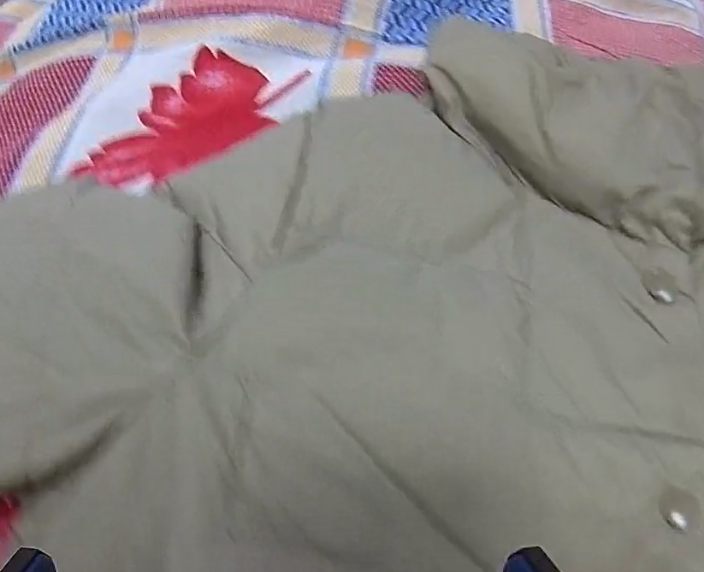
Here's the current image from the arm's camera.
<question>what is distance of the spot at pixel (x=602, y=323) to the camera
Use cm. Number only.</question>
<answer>21.6</answer>
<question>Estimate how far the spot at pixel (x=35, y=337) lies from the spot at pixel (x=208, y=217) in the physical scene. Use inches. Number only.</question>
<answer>3.9</answer>
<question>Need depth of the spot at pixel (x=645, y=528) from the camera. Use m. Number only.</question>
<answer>0.164</answer>
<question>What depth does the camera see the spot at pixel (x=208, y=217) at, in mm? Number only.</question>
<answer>243</answer>
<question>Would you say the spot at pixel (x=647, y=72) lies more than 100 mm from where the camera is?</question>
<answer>yes</answer>
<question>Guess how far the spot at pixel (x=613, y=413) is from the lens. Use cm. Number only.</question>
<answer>19.3</answer>
